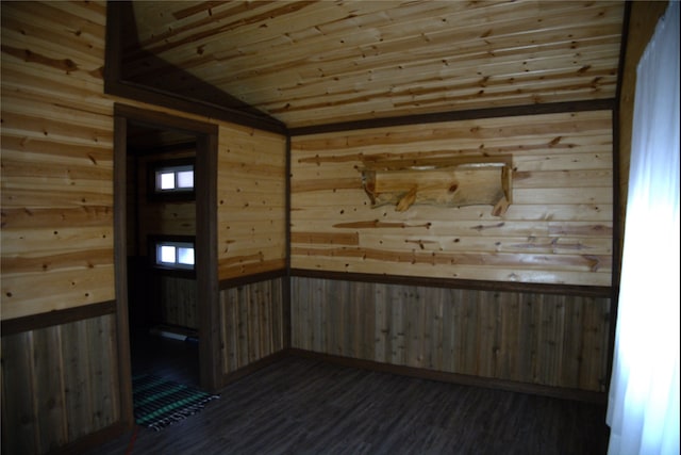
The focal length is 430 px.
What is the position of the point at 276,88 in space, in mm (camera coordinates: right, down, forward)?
(-566, -1217, 3770)

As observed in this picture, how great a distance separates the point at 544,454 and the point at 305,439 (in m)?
1.50

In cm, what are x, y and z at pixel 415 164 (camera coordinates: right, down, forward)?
(68, -57, 388)

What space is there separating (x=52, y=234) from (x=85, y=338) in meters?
0.67

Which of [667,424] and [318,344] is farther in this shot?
[318,344]

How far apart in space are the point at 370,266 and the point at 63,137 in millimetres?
2677

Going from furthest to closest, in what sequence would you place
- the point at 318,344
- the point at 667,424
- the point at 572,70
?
the point at 318,344
the point at 572,70
the point at 667,424

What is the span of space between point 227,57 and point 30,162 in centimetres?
161

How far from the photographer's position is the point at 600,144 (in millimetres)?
3291

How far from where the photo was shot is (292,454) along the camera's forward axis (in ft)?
8.73

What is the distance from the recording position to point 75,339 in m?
2.61

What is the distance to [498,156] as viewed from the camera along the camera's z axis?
3.57 metres

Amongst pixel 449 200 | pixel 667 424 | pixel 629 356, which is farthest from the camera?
pixel 449 200

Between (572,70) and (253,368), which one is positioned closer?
(572,70)

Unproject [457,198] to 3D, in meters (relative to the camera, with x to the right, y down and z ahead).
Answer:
(1.01, -0.25, 3.70)

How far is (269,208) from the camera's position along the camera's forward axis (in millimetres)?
4227

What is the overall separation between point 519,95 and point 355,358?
278 cm

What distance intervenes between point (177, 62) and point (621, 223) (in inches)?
145

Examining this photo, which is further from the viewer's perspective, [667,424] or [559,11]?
[559,11]

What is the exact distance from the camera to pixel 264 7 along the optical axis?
276 centimetres

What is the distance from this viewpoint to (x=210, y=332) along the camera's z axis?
3.57m

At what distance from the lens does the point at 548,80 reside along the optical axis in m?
3.17

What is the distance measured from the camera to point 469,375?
12.3 feet
